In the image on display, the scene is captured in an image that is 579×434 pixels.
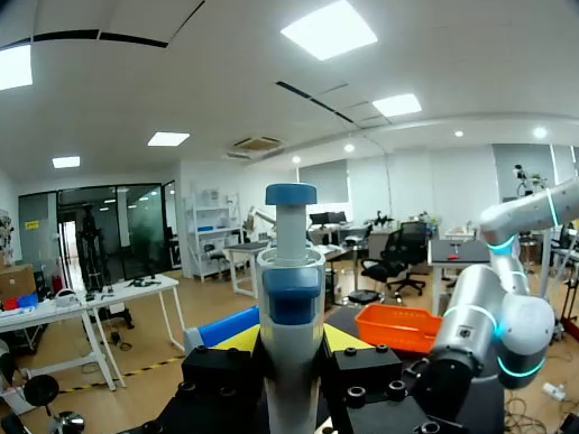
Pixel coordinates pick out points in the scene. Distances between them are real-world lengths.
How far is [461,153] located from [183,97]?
5.165m

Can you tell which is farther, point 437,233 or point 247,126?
point 437,233

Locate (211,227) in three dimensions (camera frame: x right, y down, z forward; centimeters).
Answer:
(-162.8, 19.5, 480.5)

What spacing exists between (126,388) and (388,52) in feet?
11.902

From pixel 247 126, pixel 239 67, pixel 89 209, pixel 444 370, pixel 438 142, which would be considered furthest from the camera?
pixel 438 142

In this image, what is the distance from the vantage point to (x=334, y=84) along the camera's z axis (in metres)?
2.394

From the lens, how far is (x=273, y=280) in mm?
73

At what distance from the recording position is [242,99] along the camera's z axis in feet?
8.535

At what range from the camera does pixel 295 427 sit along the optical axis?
0.240 ft

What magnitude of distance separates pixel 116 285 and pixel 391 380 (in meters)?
2.199

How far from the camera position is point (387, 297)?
106.83 inches

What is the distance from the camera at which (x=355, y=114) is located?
10.764 feet

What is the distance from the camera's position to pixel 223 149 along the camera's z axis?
4.521 meters

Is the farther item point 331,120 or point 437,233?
point 437,233

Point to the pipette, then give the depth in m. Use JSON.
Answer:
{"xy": [290, 294], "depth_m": 0.070}

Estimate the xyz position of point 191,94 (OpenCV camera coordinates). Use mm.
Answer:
(-1090, -1398, 2268)

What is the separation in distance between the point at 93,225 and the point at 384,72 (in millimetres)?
3750

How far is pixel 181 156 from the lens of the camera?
14.642 ft
